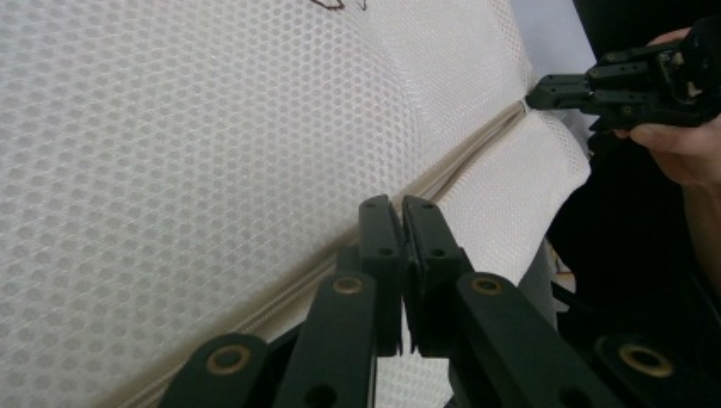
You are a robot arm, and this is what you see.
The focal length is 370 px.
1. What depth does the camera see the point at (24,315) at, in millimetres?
About 90mm.
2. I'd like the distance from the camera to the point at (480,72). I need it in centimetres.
About 25.2cm.
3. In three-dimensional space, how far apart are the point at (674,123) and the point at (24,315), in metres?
About 0.367m.
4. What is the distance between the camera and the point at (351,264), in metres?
About 0.088m.
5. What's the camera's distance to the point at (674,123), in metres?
About 0.266m.
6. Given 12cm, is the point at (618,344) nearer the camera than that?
Yes.
